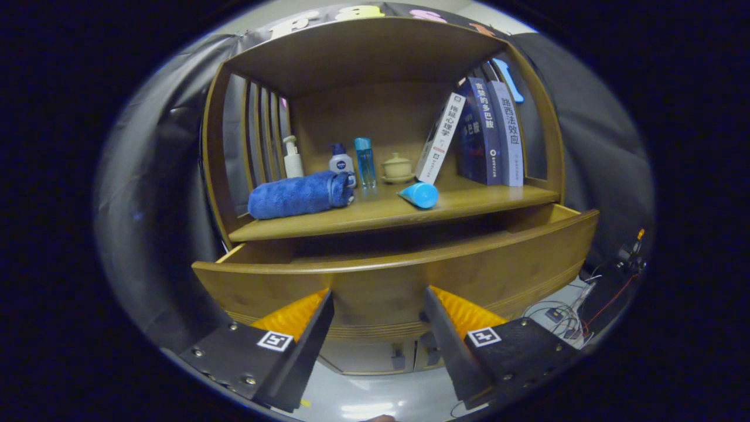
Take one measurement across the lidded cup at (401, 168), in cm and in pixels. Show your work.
Actual size ~ 7.0 cm
Edge pixels: (383, 167), (412, 169)
Apparent size = sqrt((412 - 383)**2 + (169 - 167)**2) = 29 px
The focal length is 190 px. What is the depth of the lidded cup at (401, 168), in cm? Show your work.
Distance = focal length * actual size / apparent size = 190 * 7.0 / 29 = 45.9 cm
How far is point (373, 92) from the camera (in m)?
0.46
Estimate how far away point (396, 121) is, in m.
0.49
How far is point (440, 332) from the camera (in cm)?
9.0
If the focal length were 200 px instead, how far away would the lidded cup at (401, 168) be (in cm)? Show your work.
Distance = focal length * actual size / apparent size = 200 * 7.0 / 29 = 48.3 cm
